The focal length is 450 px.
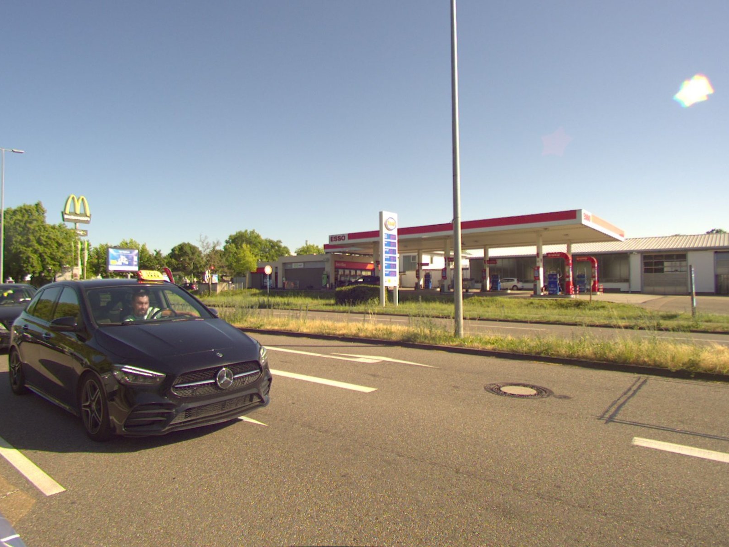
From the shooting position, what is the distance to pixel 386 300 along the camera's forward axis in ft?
109

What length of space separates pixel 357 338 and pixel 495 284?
3958 centimetres

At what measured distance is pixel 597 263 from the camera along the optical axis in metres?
42.4

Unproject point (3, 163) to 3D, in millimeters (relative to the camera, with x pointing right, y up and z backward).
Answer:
(-23974, 7059, -28585)

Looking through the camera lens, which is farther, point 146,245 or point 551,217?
point 146,245

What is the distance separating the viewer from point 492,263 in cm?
4812

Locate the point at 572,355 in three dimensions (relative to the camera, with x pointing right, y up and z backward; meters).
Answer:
(3.61, -1.39, -8.20)

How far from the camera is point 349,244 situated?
44.2 meters

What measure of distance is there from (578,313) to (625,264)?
105 feet

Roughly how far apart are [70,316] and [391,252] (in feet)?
89.7

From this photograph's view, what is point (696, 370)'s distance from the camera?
6993mm

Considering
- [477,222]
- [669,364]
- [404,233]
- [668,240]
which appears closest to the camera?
[669,364]

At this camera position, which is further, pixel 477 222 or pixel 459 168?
pixel 477 222

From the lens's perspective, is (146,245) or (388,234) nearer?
(388,234)

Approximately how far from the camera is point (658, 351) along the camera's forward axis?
7.58m

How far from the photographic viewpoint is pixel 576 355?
815cm

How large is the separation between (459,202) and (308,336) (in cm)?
488

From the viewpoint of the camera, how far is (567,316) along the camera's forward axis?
23693 mm

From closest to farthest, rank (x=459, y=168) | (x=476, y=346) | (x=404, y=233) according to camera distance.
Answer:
(x=476, y=346) → (x=459, y=168) → (x=404, y=233)

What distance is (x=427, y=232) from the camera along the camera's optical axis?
38899 millimetres

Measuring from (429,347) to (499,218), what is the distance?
27.7m

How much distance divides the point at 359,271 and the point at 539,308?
107ft

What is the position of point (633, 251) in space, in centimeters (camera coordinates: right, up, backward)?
(2845, 222, -5031)
